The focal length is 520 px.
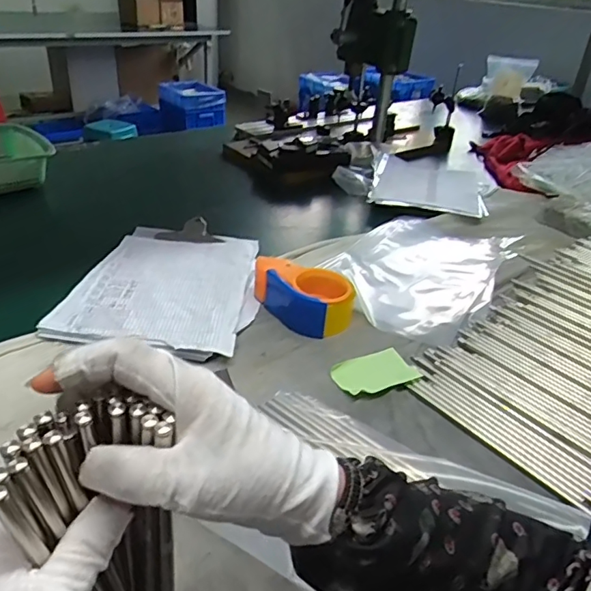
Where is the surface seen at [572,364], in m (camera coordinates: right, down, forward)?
(0.344, 0.086, 0.645)

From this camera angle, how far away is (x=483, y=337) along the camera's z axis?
2.253ft

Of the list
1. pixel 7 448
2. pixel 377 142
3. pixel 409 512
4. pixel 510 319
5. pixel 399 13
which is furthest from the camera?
pixel 377 142

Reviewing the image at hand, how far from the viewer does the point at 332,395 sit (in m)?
0.580

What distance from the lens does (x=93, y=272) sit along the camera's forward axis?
0.741 metres

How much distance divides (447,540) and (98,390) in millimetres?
187

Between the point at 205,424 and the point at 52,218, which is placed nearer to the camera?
the point at 205,424

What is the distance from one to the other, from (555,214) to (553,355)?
1.763ft

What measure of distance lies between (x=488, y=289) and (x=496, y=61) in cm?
155.4

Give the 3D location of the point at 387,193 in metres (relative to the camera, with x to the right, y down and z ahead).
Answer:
(0.193, -0.213, 1.083)

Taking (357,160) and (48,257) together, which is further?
(357,160)

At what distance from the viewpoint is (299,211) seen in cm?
129.5

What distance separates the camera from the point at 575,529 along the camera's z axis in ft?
1.279

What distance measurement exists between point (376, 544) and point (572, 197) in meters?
1.064

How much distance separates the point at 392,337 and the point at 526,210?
2.000 feet

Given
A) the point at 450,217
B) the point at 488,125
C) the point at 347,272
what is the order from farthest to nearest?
the point at 488,125 → the point at 450,217 → the point at 347,272

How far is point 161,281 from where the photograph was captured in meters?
0.738

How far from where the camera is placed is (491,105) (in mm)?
1950

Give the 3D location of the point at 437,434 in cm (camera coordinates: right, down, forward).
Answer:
(14.8, 14.6, 54.5)

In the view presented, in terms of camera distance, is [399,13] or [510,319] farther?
[399,13]

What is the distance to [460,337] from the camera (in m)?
0.692

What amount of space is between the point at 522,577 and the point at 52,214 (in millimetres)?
1113

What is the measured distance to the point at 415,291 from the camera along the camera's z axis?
0.821 m
